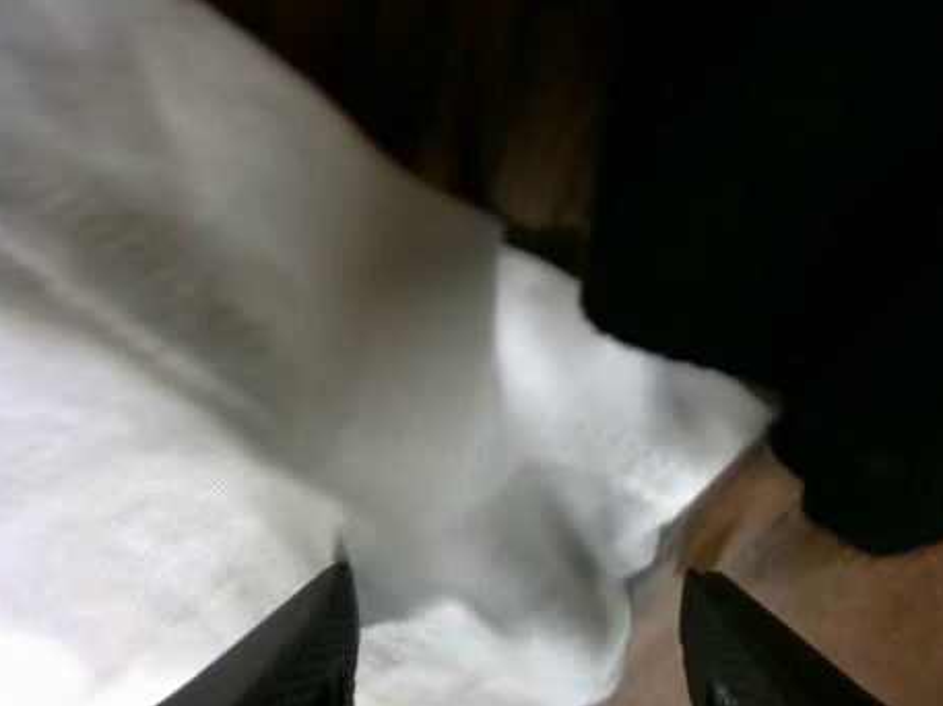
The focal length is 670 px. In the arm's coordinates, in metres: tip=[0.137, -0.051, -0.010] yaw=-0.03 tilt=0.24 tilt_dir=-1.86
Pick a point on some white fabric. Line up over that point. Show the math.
White fabric: pixel (236, 362)
Where the gripper would land: (533, 598)
Error right in the image: about -0.036 m
Error up in the image: about 0.036 m
Image right, in the arm's axes = (cos(yaw), sin(yaw)) = (cos(-0.03), sin(-0.03)) = (1.000, -0.030)
Image up, in the arm's axes = (-sin(yaw), cos(yaw)) = (0.030, 1.000)
Move = error right * image right + error up * image up = -0.036 * (1.000, -0.030) + 0.036 * (0.030, 1.000) = (-0.035, 0.037) m
Target = tip + move = (0.137, -0.051) + (-0.035, 0.037) = (0.102, -0.014) m
Distance to move = sqrt((-0.035)^2 + 0.037^2) = 0.051 m
Lined up before the move (within 0.02 m)? 0.051 >= 0.02, so no
